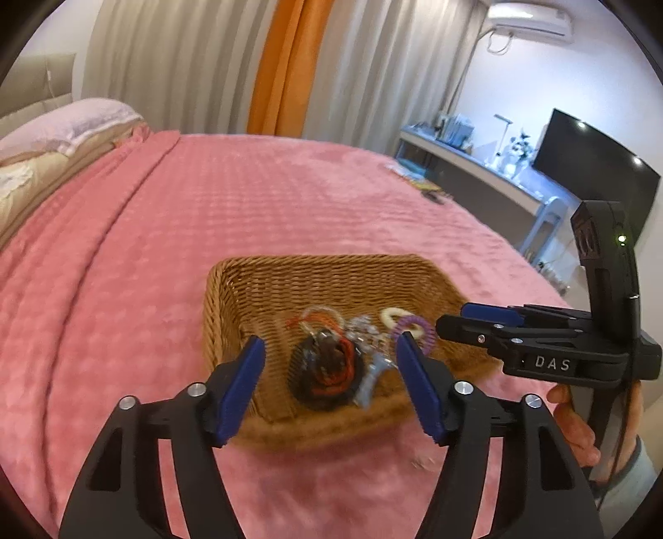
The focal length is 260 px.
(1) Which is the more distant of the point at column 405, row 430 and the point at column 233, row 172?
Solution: point at column 233, row 172
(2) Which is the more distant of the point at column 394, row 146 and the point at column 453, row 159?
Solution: point at column 394, row 146
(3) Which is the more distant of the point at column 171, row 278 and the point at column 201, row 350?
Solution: point at column 171, row 278
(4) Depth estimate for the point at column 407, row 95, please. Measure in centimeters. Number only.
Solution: 169.7
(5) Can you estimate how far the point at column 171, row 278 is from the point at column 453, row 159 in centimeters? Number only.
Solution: 176.5
